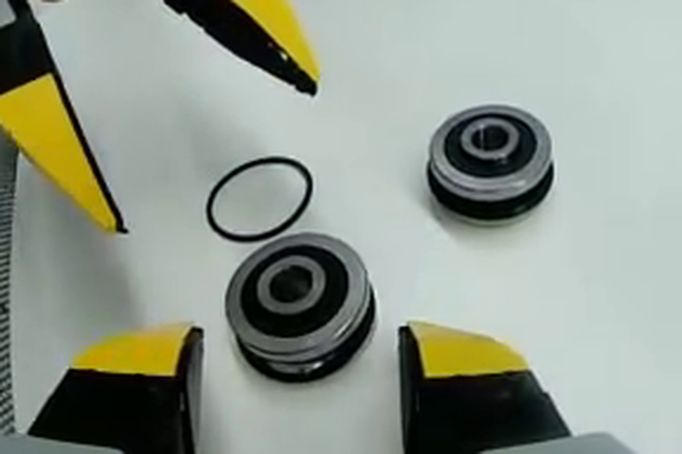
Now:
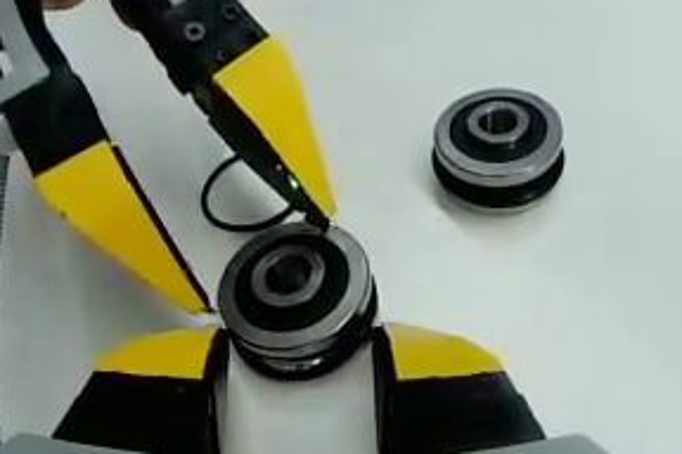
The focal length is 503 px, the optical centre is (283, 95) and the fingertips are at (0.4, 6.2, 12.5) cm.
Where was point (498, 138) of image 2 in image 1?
[490, 154]
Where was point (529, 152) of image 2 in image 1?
[519, 167]
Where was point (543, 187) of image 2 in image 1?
[534, 200]
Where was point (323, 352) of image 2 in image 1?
[324, 356]
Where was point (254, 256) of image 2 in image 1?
[259, 266]
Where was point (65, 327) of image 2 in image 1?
[81, 332]
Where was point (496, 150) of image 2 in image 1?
[488, 165]
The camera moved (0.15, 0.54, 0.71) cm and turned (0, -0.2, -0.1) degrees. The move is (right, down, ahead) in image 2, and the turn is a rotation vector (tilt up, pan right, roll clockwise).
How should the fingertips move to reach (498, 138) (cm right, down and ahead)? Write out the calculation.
Same point in image 1: (490, 154)
Lens distortion: too large to triangulate
Depth by eye ≈ 13.8 cm
Right of the camera ≈ 6.3 cm
Down from the camera ≈ 1.3 cm
Offset = (right, down, depth) - fingertips = (6.3, 1.3, 13.8) - (0.4, 6.2, 12.5) = (5.9, -4.9, 1.3) cm
Between the fingers? no
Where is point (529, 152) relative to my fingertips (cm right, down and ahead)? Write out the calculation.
Same point in image 1: (519, 167)
Lens distortion: large, but it has little effect on this depth
Without the rotation = (519, 167) rotated by (0, 0.2, 0.1) degrees = (521, 168)
Disparity in y = 168 - 152 = 16 px
Pixels from centre = 168 - 95 = 73 px
Depth = (focal length × move down - pixels from centre × move ahead) / disparity = (503 × 0.54 - 73 × 0.71) / 16 = (271.62 - 51.83) / 16 = 219.79 / 16 = 13.7 cm
Right of the camera ≈ 7.3 cm
Down from the camera ≈ 1.7 cm
Offset = (right, down, depth) - fingertips = (7.3, 1.7, 13.7) - (0.4, 6.2, 12.5) = (6.9, -4.5, 1.2) cm
Between the fingers? no
